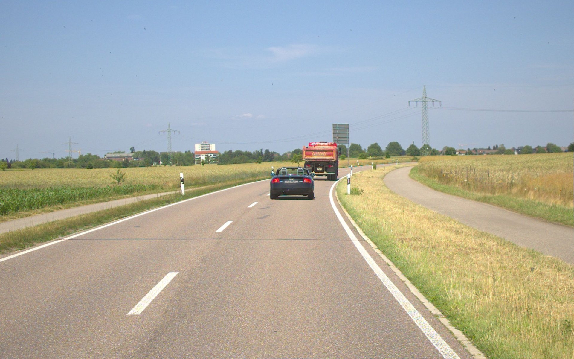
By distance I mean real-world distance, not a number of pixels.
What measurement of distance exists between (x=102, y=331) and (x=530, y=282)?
644 cm

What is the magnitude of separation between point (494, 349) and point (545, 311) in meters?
2.36

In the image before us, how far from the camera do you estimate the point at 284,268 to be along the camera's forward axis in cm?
1465

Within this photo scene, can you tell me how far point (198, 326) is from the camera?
9481 millimetres

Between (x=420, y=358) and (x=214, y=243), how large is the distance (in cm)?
1124

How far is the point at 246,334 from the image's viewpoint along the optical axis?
904 centimetres

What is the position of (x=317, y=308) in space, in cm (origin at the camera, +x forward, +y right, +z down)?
(1074, 35, 138)

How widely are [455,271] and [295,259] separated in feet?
9.15

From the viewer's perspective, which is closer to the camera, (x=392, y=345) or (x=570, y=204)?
(x=392, y=345)

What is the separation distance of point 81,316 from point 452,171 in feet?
216

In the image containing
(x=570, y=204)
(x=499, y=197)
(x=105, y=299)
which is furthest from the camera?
(x=499, y=197)

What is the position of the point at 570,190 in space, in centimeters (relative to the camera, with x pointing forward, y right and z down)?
(3651, 1018, 50)

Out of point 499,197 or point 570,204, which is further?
point 499,197

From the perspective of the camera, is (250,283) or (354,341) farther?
(250,283)

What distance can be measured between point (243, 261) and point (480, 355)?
7679 millimetres

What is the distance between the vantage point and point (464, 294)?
11518 millimetres

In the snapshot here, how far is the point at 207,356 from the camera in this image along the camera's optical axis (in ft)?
26.3

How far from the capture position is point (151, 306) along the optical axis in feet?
35.4

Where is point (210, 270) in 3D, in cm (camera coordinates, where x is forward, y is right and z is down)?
(1425, -103, 131)

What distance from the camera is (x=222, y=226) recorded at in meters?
23.9

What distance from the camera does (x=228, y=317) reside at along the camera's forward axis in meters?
10.0

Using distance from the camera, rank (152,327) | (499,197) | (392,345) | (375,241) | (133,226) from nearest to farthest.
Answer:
1. (392,345)
2. (152,327)
3. (375,241)
4. (133,226)
5. (499,197)

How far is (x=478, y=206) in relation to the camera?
39.3m
